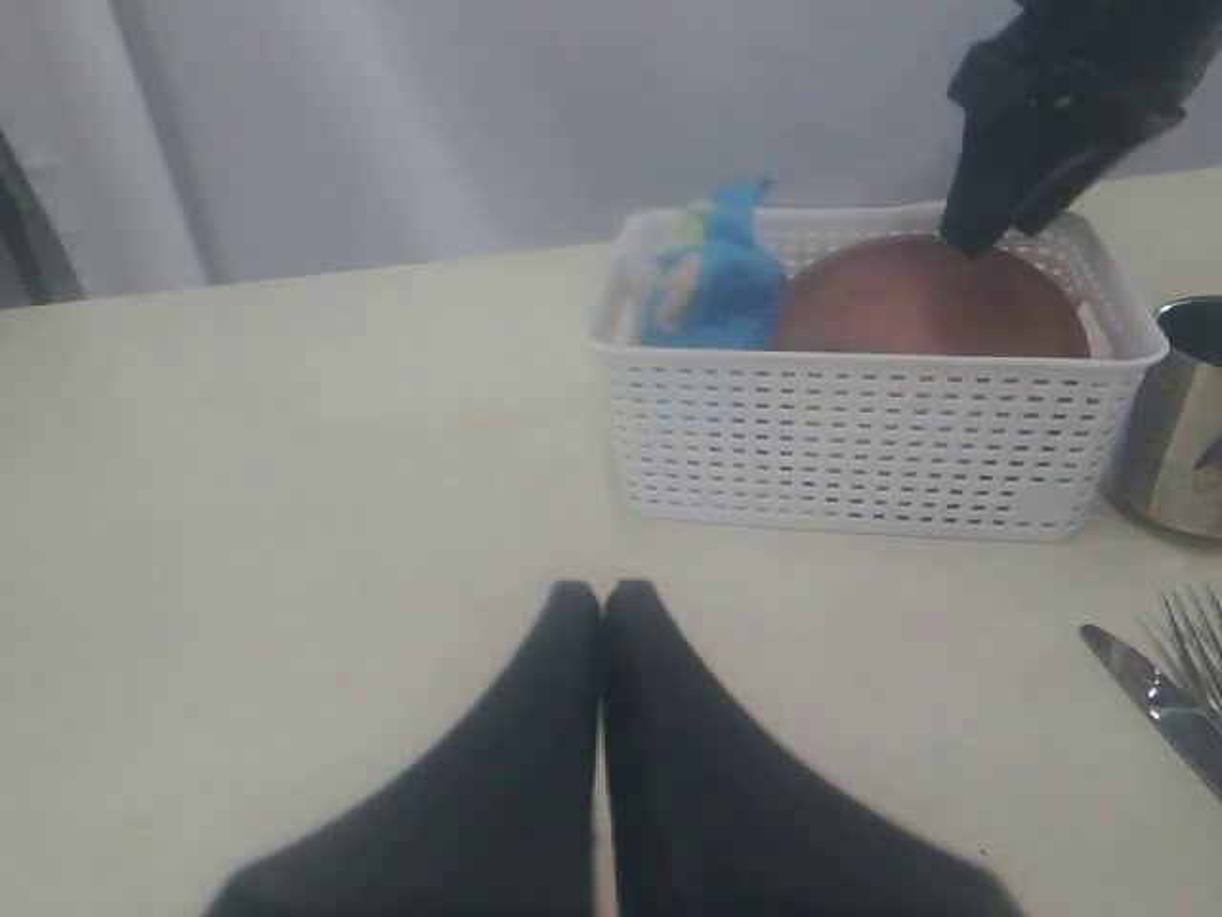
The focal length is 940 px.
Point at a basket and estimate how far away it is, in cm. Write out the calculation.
Pixel: (961, 447)
Edges: (603, 372), (1140, 379)
Span in pixels = √((1140 − 603)² + (379 − 372)²) = 537 px
Real span ≈ 18.5 cm
Depth = focal length × real span ÷ span in pixels = 940 × 18.5 ÷ 537 = 32.4 cm
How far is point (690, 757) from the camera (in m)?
0.074
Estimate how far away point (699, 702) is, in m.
0.084
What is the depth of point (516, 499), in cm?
43.6
